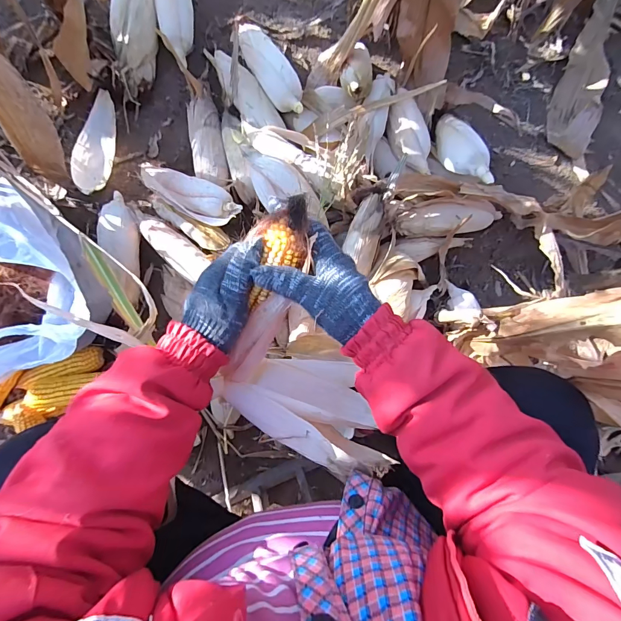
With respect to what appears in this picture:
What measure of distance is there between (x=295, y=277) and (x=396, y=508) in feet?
0.855

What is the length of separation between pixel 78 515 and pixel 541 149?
1039 mm

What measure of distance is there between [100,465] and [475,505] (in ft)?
0.964

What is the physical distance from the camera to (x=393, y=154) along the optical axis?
707 mm

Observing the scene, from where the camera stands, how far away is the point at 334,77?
2.412ft

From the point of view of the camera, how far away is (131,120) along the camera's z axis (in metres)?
0.735

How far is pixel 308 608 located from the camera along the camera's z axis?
22.1 centimetres

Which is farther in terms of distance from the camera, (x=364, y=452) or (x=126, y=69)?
(x=126, y=69)

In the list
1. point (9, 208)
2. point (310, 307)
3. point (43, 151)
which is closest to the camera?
point (310, 307)

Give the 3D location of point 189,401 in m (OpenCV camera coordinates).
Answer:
(-0.107, 0.080, 0.313)

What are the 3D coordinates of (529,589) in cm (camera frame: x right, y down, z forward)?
(13.0, 16.5, 21.0)

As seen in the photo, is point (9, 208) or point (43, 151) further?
point (43, 151)

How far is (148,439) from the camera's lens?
0.924 feet

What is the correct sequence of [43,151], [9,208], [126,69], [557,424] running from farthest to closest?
1. [126,69]
2. [43,151]
3. [9,208]
4. [557,424]

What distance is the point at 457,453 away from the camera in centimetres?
29.3

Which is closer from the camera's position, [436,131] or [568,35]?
[436,131]

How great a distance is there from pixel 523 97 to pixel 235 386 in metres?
0.937

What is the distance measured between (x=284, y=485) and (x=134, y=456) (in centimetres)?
54.8

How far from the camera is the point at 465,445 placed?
0.961ft

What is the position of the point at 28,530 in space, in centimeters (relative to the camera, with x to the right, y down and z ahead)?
(-18.8, 14.7, 23.6)

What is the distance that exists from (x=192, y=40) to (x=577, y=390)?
0.917 metres

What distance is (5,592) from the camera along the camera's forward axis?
204 millimetres

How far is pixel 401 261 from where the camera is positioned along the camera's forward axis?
663 mm
